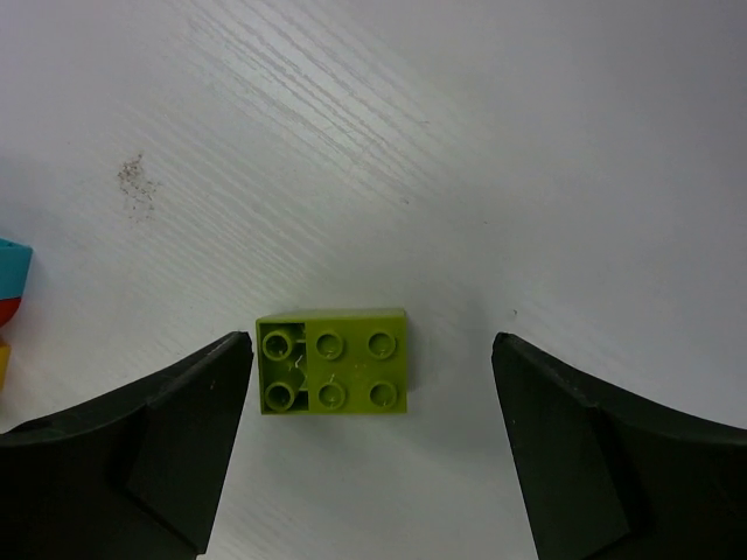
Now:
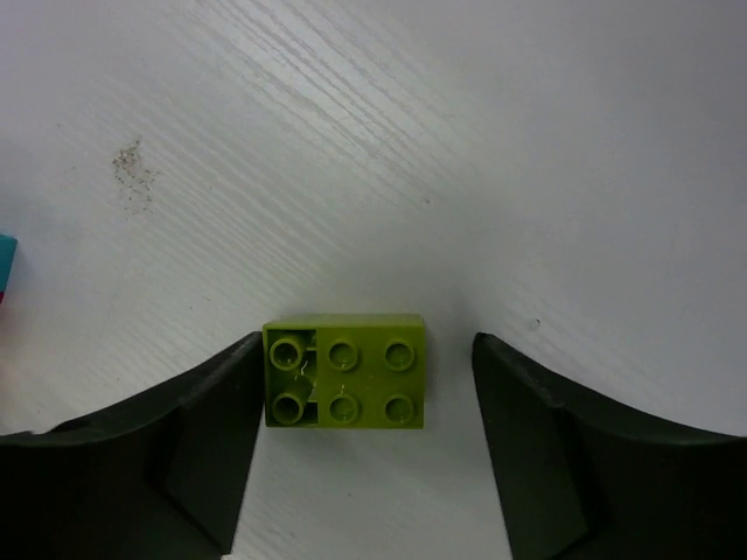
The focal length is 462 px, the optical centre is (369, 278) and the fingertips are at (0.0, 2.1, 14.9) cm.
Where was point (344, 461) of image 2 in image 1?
[337, 444]
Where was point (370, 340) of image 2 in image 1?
[354, 331]
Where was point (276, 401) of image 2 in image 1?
[268, 390]
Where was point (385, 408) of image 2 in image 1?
[370, 394]
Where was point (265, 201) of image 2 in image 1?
[257, 206]
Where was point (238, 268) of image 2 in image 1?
[234, 269]
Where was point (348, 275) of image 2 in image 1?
[335, 273]
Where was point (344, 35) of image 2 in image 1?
[326, 52]
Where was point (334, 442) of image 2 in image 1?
[326, 427]
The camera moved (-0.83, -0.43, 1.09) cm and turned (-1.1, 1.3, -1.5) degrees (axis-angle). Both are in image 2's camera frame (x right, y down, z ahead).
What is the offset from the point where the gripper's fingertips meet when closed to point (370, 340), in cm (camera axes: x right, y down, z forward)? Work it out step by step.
Same point in image 1: (354, 331)
Lens distortion: small
With the camera's turn undone = (354, 331) rotated by (1.1, -1.3, 1.5) degrees = (342, 322)
Shift in x = 342 - 370 = -28 px
Pixels from centre = 342 - 369 = -27 px
Depth = (focal length * move right - pixels from centre * move ahead) / shift = (462 * (-0.83) - (-27) * 1.09) / (-28) = (-383.46 - (-29.43)) / (-28) = -354.03 / (-28) = 12.6 cm
Right of the camera = (x - centre x) * depth / focal length = (370 - 369) * 12.6 / 462 = 0.0 cm
Down from the camera = (y - centre y) * depth / focal length = (340 - 278) * 12.6 / 462 = 1.7 cm
From the fingertips = (right, down, depth) - fingertips = (0.0, 1.7, 12.6) - (0.0, 2.1, 14.9) = (0.0, -0.4, -2.3) cm
Between the fingers? no
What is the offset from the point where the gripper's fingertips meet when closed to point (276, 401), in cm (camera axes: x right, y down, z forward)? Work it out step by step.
Same point in image 1: (268, 390)
Lens distortion: small
With the camera's turn undone = (268, 390) rotated by (1.1, -1.3, 1.5) degrees = (255, 378)
Shift in y = 378 - 401 = -23 px
Pixels from centre = 378 - 278 = 100 px
Depth = (focal length * move down - pixels from centre * move ahead) / shift = (462 * (-0.43) - 100 * 1.09) / (-23) = (-198.66 - 109) / (-23) = -307.66 / (-23) = 13.4 cm
Right of the camera = (x - centre x) * depth / focal length = (276 - 369) * 13.4 / 462 = -2.7 cm
Down from the camera = (y - centre y) * depth / focal length = (401 - 278) * 13.4 / 462 = 3.6 cm
From the fingertips = (right, down, depth) - fingertips = (-2.7, 3.6, 13.4) - (0.0, 2.1, 14.9) = (-2.7, 1.5, -1.5) cm
Between the fingers? maybe
